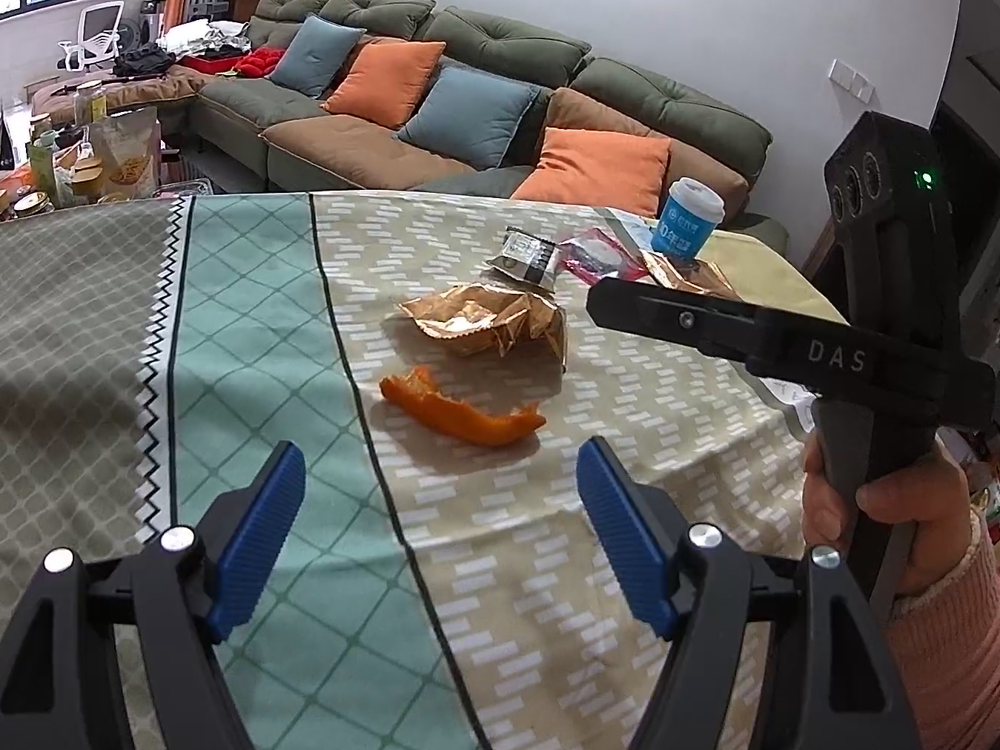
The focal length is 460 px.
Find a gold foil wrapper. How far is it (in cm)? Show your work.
Location: (473, 317)
Edge pixels: (398, 308), (566, 332)
Apparent span = √((566 − 398)² + (332 − 308)²) = 170 px
Actual span ≈ 8.9 cm
Depth = focal length × actual span ÷ apparent span = 460 × 8.9 ÷ 170 = 24.1 cm
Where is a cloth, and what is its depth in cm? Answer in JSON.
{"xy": [81, 373], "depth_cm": 14.7}
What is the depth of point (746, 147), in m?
1.14
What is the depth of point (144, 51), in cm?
185.8
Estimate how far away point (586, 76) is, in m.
1.37
